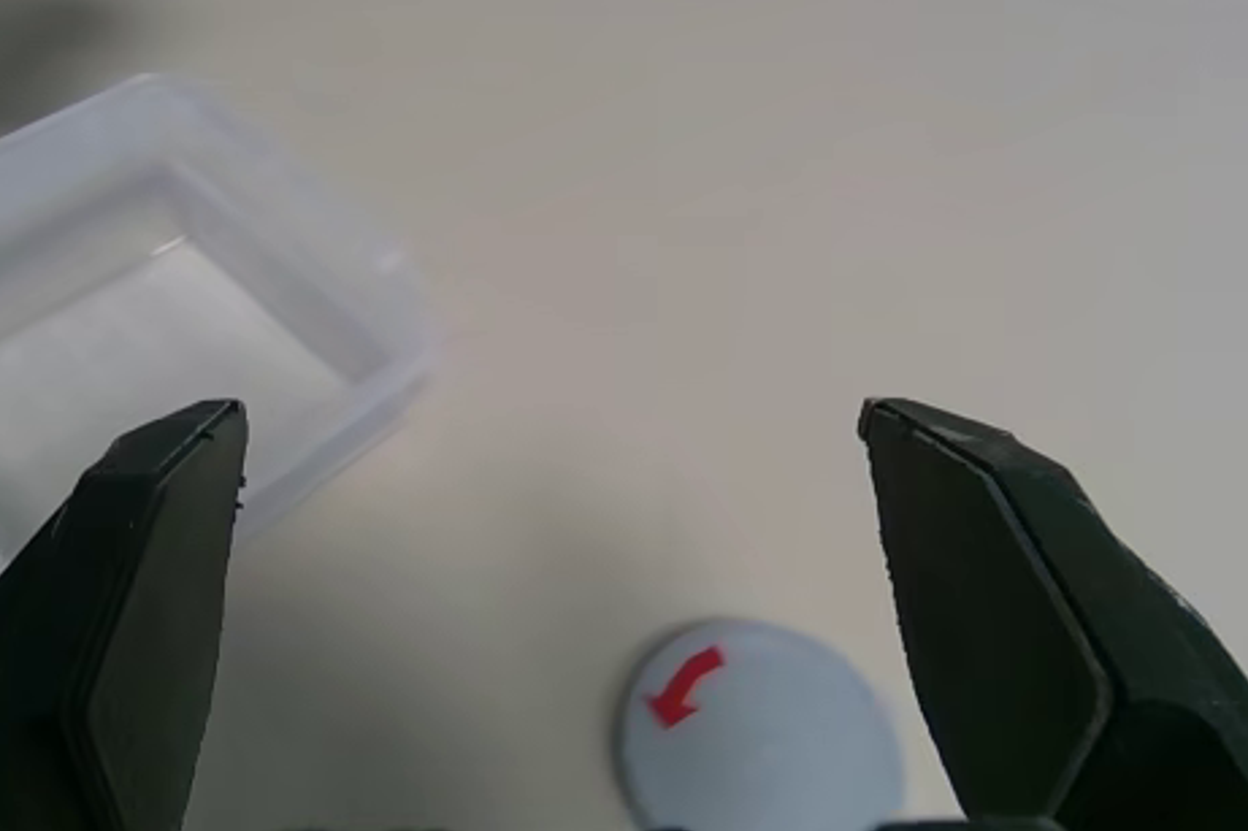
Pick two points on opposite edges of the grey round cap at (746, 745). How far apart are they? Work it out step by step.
True size ≈ 5.0 cm
Opposite edges: (612, 742), (899, 749)
Size in pixels = √((899 - 612)² + (749 - 742)²) = 287 px
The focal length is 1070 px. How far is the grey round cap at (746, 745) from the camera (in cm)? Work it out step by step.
Depth = focal length · true size / size in pixels = 1070 · 5.0 / 287 = 18.6 cm
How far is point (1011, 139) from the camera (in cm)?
30.6
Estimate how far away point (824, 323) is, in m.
0.260
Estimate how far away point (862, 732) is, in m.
0.188
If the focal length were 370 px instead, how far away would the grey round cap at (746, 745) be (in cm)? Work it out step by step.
Depth = focal length · true size / size in pixels = 370 · 5.0 / 287 = 6.4 cm
